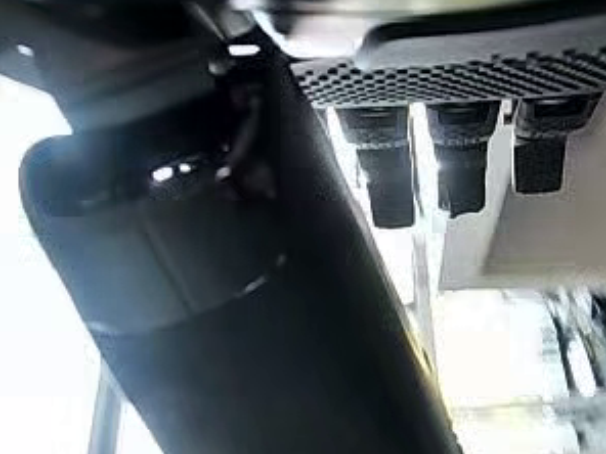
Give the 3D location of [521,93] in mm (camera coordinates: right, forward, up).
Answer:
(32, 87, 19)

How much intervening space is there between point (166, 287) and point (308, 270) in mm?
15

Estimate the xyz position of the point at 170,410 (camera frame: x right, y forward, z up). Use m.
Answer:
(-0.015, 0.075, -0.022)

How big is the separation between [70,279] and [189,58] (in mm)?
26

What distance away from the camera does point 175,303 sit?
6.8 cm

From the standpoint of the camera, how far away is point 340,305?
0.071m

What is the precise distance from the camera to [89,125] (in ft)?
0.210

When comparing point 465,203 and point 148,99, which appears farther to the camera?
point 465,203

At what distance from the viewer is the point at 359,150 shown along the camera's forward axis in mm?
150

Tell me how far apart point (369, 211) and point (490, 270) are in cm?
64.8

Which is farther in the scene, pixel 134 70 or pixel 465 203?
pixel 465 203

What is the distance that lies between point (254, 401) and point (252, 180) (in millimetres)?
27

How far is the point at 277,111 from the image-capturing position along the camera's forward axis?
2.57 inches

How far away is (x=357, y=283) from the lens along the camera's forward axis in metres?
0.072

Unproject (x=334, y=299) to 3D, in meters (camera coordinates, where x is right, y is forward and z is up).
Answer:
(0.004, 0.071, -0.008)

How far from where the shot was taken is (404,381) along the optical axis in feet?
0.257

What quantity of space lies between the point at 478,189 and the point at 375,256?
10.7 centimetres

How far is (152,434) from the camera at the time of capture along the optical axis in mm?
80

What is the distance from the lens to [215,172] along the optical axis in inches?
2.48
